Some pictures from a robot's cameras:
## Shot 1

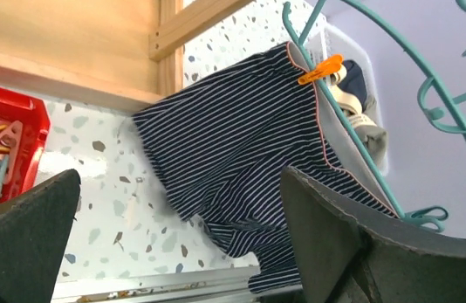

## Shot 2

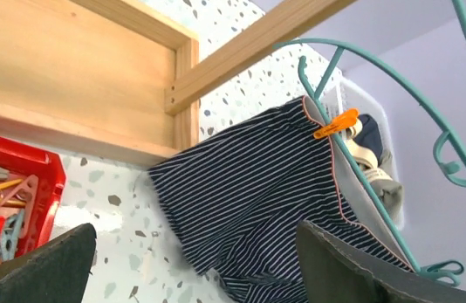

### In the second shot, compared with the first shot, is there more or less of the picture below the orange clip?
less

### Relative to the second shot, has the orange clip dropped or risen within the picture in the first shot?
risen

